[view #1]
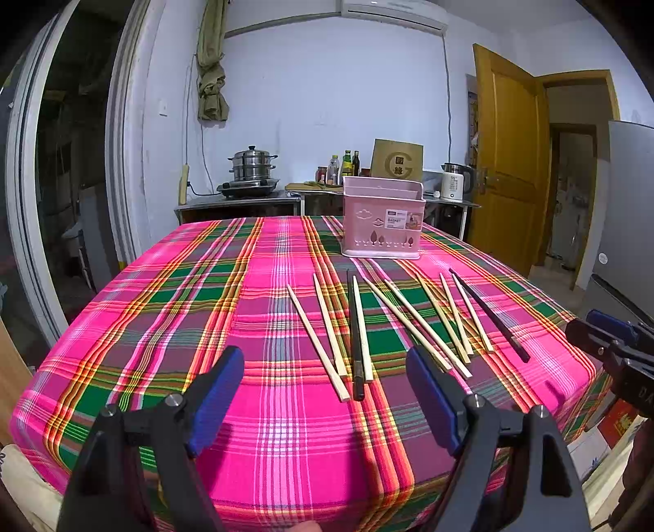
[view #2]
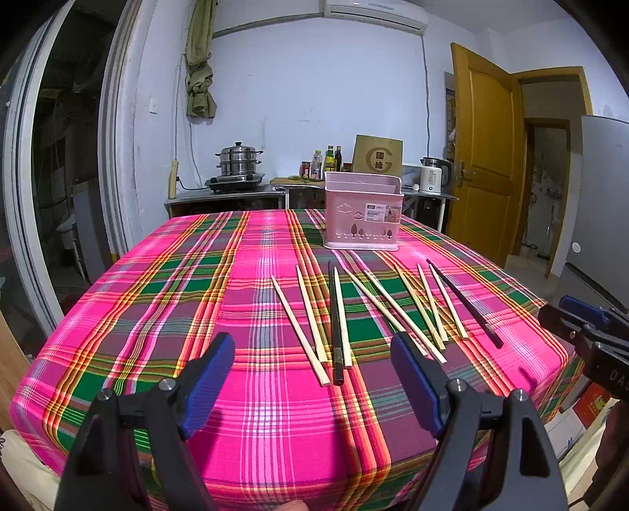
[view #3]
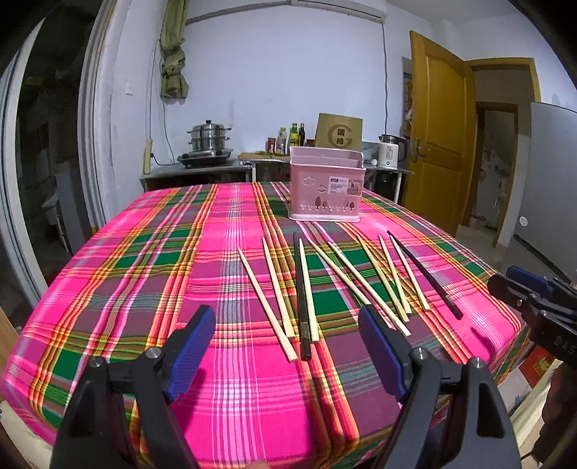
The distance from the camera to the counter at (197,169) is 47 in.
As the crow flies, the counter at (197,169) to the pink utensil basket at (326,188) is 41 in.
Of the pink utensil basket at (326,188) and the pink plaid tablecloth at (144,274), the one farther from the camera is the pink utensil basket.
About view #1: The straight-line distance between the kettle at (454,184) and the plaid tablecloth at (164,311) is 60 in.
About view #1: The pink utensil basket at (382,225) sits 17 in from the camera.
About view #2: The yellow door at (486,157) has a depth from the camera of 51 in.
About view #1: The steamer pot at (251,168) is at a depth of 52 in.
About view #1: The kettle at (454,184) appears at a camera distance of 50 in.
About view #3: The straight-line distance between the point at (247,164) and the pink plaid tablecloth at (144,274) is 44 in.
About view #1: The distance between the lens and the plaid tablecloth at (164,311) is 10 in.
